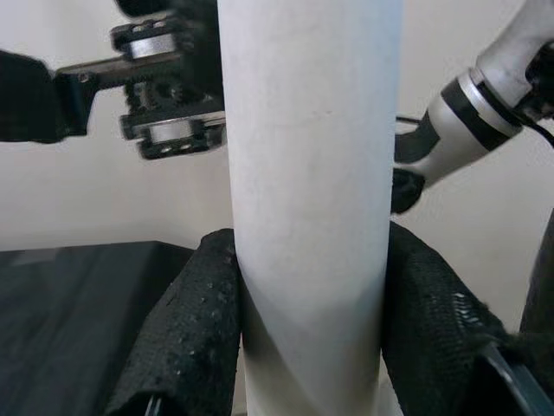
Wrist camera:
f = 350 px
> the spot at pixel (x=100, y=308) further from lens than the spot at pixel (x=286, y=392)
Yes.
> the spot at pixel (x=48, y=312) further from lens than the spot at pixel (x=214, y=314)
Yes.
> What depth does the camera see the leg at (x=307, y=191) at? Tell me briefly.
Looking through the camera, the leg at (x=307, y=191) is about 6.3 centimetres away.
